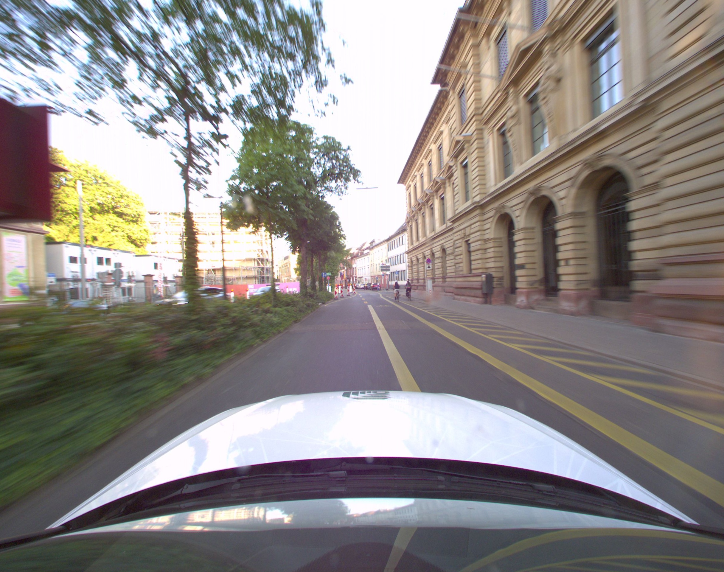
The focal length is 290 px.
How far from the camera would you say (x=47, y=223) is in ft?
10.7

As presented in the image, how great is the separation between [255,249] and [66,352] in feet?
217

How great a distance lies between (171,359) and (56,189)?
2.76 metres

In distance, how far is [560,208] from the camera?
10.5 meters

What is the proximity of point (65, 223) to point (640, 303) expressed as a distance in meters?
11.7

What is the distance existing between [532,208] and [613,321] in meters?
5.88

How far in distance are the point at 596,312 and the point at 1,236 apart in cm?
3008

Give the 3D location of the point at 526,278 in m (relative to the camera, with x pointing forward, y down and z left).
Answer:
(12.84, -0.31, -7.32)

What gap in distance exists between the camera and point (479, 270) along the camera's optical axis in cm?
1692

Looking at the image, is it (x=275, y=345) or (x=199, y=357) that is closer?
(x=199, y=357)

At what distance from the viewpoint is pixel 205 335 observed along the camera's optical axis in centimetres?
543

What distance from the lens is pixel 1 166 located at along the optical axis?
8.84 feet

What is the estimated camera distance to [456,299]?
65.9 feet

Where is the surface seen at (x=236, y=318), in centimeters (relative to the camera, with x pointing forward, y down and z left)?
(673, 74, 290)

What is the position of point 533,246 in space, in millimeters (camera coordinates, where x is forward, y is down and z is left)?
(12741, -1716, -7575)

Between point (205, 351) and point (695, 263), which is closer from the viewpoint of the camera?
point (205, 351)

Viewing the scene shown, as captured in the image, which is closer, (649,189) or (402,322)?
(649,189)

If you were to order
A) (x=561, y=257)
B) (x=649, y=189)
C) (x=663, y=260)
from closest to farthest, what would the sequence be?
(x=663, y=260)
(x=649, y=189)
(x=561, y=257)

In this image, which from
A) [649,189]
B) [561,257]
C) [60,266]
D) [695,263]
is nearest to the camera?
[695,263]

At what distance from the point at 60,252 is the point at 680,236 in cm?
3410

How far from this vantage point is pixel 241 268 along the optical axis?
53.5m

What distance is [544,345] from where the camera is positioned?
264 inches

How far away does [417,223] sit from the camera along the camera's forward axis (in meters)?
35.4
